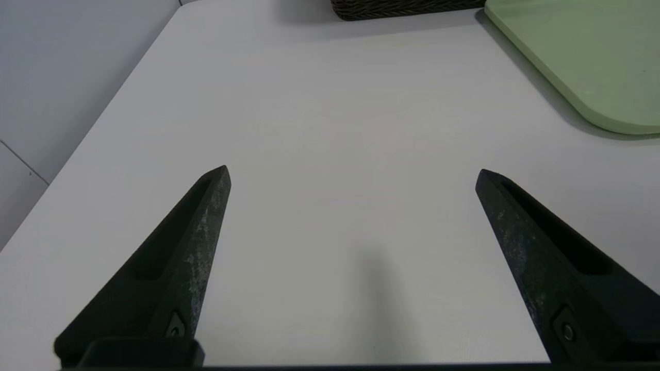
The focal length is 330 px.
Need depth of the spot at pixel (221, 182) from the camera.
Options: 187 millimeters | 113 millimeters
113 millimeters
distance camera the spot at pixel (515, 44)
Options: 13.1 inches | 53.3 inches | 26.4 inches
13.1 inches
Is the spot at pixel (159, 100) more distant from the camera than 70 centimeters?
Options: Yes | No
No
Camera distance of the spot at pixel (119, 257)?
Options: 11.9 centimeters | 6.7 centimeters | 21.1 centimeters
21.1 centimeters
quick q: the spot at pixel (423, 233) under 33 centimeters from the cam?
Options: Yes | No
Yes
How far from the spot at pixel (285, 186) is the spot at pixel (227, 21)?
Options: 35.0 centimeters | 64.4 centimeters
35.0 centimeters
